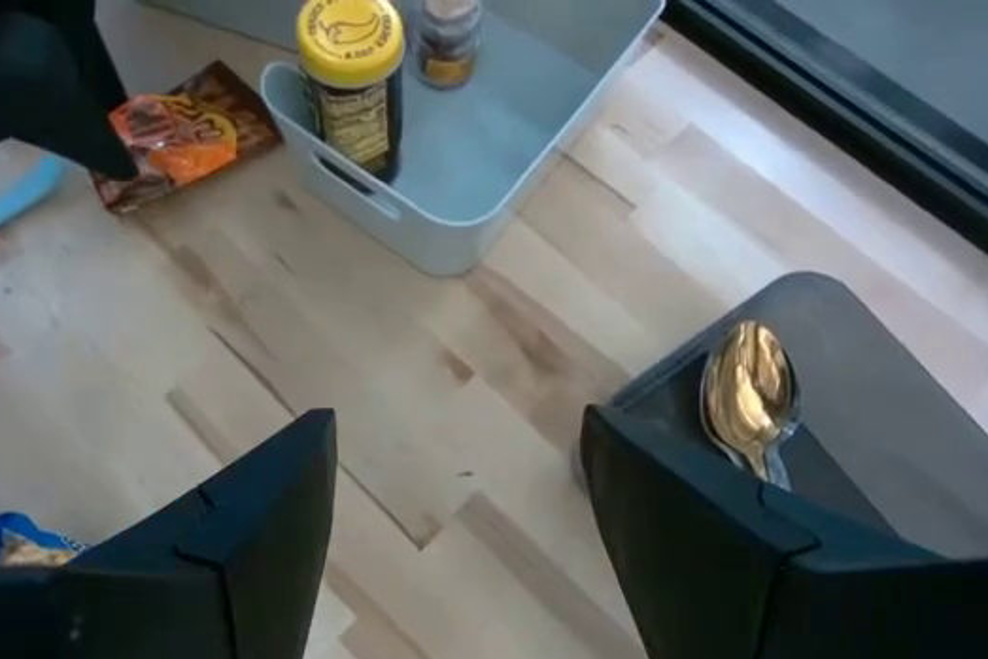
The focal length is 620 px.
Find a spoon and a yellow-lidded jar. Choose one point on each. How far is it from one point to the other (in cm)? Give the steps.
Spoon: at (750, 408), depth ≈ 29.6 cm
Yellow-lidded jar: at (348, 29), depth ≈ 27.4 cm
Gap across the image ≈ 25.8 cm
Depth gap = 29.6 - 27.4 = 2.2 cm
Total distance = sqrt(gap across the image^2 + depth gap^2) = sqrt(25.8^2 + 2.2^2) = 25.9 cm
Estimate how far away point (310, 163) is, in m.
0.326
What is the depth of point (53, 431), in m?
0.327
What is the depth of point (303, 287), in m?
0.355
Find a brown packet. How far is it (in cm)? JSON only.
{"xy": [197, 129], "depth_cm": 36.8}
